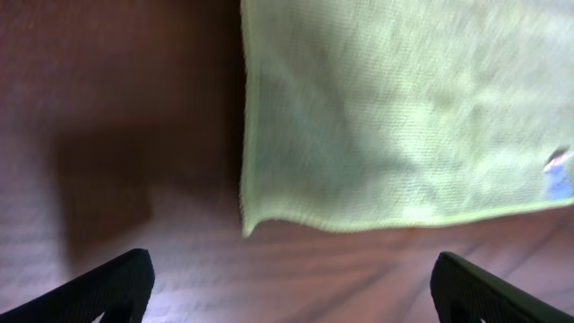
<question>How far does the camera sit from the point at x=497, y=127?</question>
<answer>The camera is separated from the point at x=497, y=127 by 19.0 cm.</answer>
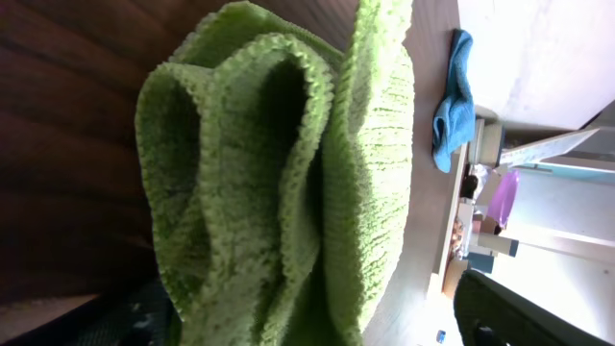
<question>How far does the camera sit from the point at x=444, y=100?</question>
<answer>The camera is separated from the point at x=444, y=100 by 50.5 cm.</answer>
